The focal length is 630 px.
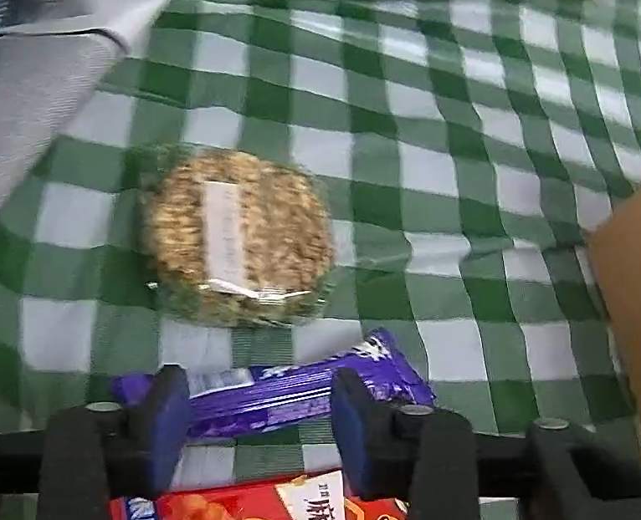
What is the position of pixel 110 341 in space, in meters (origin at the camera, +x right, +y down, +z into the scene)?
(-0.083, 0.033, 0.236)

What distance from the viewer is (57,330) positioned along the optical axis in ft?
0.76

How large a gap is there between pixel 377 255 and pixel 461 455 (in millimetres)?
217

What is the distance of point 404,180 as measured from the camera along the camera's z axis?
333 mm

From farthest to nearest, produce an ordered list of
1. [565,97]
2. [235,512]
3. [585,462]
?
[565,97] → [235,512] → [585,462]

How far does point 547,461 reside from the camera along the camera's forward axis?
8.3 centimetres

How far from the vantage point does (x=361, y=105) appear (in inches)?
14.06

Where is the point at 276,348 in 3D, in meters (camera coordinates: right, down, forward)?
(-0.018, 0.037, 0.258)

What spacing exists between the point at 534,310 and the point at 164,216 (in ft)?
0.65

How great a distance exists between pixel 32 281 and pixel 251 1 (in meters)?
0.24

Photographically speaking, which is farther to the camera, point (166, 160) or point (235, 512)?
point (166, 160)

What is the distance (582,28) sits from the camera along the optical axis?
1.531 feet

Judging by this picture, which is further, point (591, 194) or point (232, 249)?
point (591, 194)

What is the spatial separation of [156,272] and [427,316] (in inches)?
5.05

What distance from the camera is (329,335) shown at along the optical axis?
27.0 cm

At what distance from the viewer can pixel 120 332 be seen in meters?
0.24

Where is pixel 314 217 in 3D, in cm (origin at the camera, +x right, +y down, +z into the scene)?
(-0.3, -1.9, 27.3)

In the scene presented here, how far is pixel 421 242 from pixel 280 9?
18.5 centimetres

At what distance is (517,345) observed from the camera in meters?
0.30

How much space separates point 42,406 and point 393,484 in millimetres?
165

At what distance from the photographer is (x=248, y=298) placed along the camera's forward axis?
9.43 inches

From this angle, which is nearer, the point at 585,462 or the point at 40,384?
the point at 585,462

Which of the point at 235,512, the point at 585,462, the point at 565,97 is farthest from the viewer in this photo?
the point at 565,97
